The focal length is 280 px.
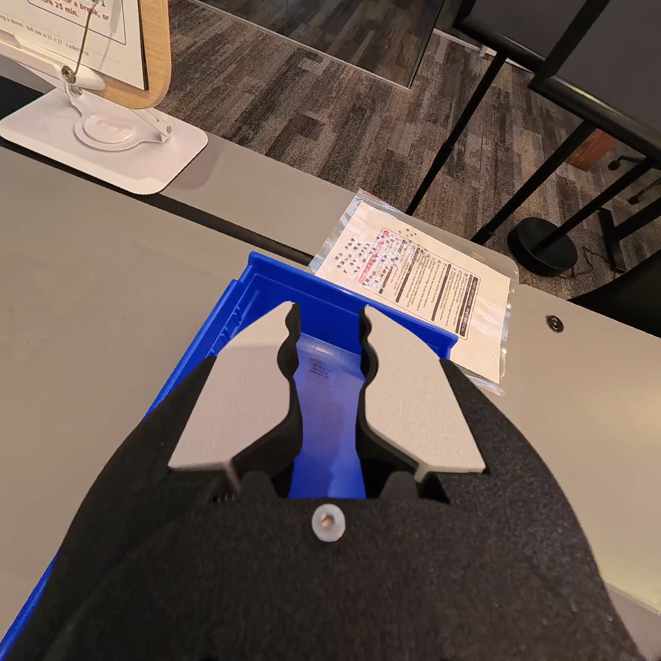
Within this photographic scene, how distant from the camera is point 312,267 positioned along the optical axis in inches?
15.16

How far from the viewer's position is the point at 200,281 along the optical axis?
34.3 centimetres

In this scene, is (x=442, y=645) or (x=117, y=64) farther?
(x=117, y=64)

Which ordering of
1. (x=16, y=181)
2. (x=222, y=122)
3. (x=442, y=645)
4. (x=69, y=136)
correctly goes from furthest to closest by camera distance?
(x=222, y=122), (x=69, y=136), (x=16, y=181), (x=442, y=645)

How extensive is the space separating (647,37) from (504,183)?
70.09 inches

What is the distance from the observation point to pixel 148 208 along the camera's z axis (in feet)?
1.21

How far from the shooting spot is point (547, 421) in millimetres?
383

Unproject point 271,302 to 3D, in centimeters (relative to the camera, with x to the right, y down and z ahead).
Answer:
(-6.2, -3.0, 29.3)

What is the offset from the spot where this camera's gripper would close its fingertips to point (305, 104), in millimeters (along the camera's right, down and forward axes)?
(-161, -1436, 1629)

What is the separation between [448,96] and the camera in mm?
2214

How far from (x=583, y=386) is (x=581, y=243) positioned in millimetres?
1894

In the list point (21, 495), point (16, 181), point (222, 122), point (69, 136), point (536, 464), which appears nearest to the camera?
point (536, 464)

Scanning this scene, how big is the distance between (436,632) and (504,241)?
6.444 feet

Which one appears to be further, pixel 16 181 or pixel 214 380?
pixel 16 181

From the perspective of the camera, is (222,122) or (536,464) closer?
(536,464)

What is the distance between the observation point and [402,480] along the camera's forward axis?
0.06 metres

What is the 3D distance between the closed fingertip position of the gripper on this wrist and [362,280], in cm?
26.3

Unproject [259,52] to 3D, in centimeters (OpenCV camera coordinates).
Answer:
(-49.0, -192.1, 191.9)

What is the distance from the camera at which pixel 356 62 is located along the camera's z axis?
213.8 centimetres

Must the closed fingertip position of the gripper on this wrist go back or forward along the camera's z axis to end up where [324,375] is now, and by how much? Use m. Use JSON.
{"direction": "forward", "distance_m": 0.183}

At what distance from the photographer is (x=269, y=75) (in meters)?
1.82

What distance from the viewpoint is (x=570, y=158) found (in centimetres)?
210.3

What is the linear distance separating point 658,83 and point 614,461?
0.53 m

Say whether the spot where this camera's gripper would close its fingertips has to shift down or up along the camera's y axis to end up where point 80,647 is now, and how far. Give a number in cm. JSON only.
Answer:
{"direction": "down", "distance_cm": 5.1}

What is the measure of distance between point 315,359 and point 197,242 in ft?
0.72

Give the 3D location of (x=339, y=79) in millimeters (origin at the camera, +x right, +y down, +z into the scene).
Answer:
(68, -1799, 1986)

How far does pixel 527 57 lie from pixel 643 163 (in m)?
1.04
